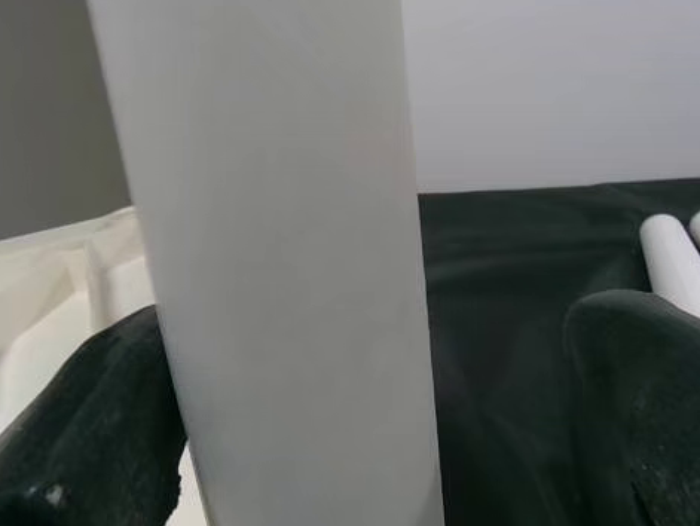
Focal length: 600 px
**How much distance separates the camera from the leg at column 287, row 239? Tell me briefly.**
Estimated at 6.8 cm.

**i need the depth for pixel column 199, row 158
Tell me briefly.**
Close to 6.4 cm.

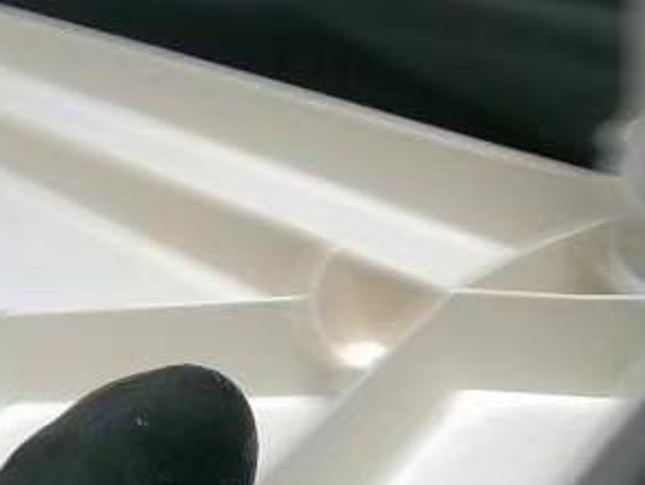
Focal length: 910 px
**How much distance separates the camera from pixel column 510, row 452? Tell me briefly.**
Estimated at 15.6 cm.

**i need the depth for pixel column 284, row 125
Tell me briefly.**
Close to 25.5 cm.

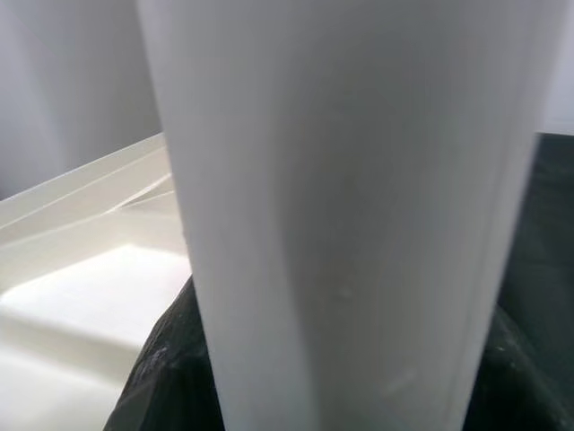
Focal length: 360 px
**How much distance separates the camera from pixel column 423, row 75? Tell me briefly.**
Estimated at 4.8 cm.

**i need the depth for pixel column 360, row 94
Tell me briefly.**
Close to 4.6 cm.

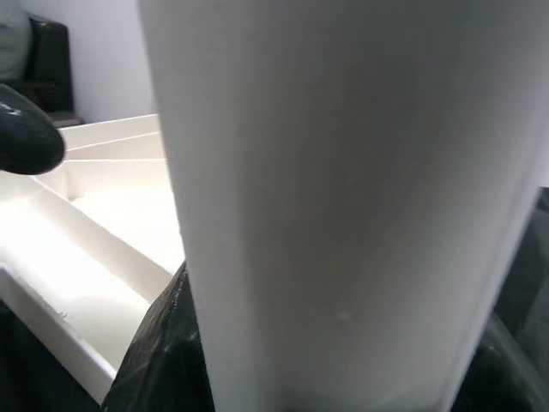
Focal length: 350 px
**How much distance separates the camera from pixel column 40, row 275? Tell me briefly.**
Estimated at 22.1 cm.

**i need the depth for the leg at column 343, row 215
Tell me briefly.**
Close to 5.1 cm.

